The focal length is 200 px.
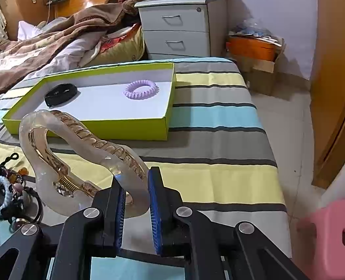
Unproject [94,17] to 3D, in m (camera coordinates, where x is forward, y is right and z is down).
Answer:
(0.980, -0.438, -0.727)

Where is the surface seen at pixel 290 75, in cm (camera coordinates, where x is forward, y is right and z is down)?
(118.5, 84.3, -41.3)

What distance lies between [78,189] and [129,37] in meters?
1.09

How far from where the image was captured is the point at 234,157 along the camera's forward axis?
0.21 metres

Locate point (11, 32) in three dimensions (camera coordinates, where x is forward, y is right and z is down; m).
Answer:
(1.681, -1.982, -1.362)

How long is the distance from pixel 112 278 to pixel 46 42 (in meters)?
1.35

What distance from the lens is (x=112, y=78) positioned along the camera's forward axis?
1.130ft

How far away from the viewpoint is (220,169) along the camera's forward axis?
0.20 metres

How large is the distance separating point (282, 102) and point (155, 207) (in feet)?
4.10

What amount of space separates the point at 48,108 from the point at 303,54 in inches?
55.93

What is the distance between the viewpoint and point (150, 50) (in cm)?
107.8

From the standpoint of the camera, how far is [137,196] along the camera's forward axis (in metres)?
0.10

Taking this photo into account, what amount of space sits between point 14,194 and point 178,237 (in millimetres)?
196

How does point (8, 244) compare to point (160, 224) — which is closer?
point (8, 244)

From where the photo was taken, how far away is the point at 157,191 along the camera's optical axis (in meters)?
0.09

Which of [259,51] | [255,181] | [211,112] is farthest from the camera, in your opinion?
[259,51]

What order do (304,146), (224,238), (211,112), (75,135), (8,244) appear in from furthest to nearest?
1. (304,146)
2. (211,112)
3. (75,135)
4. (224,238)
5. (8,244)

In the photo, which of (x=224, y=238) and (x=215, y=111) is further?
(x=215, y=111)

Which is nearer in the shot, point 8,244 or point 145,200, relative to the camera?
point 8,244

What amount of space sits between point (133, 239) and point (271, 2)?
1382 mm

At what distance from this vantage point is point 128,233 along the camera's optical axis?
15.7cm

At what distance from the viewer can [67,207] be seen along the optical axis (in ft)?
0.35

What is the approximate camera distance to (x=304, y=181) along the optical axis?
28.04 inches
